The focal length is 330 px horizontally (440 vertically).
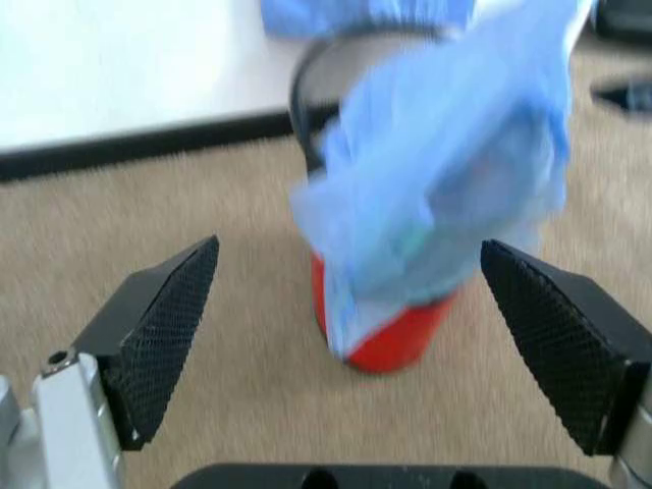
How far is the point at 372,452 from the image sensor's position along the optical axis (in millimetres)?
407

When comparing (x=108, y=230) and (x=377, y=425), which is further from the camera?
(x=108, y=230)

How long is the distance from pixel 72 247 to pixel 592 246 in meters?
0.893

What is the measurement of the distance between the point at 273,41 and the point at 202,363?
0.393 meters

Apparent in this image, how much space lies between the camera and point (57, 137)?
561 millimetres

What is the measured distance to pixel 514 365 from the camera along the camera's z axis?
0.465 metres

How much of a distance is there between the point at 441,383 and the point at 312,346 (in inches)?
7.17

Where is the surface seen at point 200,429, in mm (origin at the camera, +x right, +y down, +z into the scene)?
(-159, 176, 423)

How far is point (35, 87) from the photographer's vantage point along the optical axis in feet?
1.660

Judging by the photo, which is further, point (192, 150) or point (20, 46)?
point (192, 150)

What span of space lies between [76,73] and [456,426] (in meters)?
0.673

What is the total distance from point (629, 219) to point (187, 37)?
811mm

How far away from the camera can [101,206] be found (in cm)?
59.1

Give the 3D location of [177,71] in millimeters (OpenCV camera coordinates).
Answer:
(-240, -215, 540)

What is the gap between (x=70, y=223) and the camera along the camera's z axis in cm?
57.1

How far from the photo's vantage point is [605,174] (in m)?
0.670

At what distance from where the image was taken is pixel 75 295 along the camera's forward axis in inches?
19.87

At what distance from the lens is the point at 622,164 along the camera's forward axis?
686 mm

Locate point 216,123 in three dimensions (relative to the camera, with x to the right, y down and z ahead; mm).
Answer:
(-199, -171, 613)
